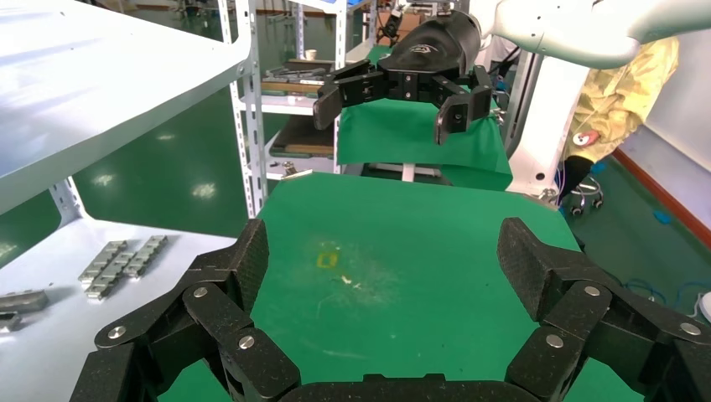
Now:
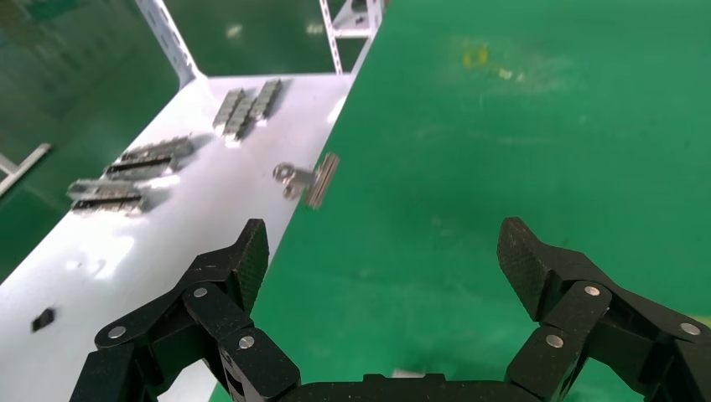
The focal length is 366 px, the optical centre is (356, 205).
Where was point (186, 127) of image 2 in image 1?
[47, 278]
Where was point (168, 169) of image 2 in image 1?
[5, 328]
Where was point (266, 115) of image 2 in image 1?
[140, 274]
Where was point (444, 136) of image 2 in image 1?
[279, 341]
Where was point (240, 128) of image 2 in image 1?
[108, 286]
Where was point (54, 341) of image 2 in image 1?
out of view
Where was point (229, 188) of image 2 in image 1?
[70, 357]
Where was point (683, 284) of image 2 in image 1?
out of view
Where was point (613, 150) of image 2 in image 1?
[407, 372]
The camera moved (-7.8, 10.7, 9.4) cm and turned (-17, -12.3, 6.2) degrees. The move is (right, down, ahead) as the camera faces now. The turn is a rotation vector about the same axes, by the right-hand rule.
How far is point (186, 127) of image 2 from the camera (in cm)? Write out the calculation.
Match in image 1: (47, 278)
Lens distortion: small
Without the rotation = (47, 278) rotated by (17, 12.3, -6.2) degrees = (170, 190)
Shift in y = 190 − 127 = 63 px
Pixels from centre = 190 − 205 = -15 px
Depth = (focal length × move down − pixels from centre × move ahead) ÷ shift = (366 × 10.7 − (-15) × 9.4) ÷ 63 = (3916.2 − (-141)) ÷ 63 = 4057.2 ÷ 63 = 64.4 cm
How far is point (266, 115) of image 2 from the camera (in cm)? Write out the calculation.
Match in image 1: (140, 274)
Lens distortion: small
Without the rotation = (140, 274) rotated by (17, 12.3, -6.2) degrees = (240, 179)
Shift in y = 179 − 115 = 64 px
Pixels from centre = 179 − 205 = -26 px
Depth = (focal length × move down − pixels from centre × move ahead) ÷ shift = (366 × 10.7 − (-26) × 9.4) ÷ 64 = (3916.2 − (-244.4)) ÷ 64 = 4160.6 ÷ 64 = 65.0 cm
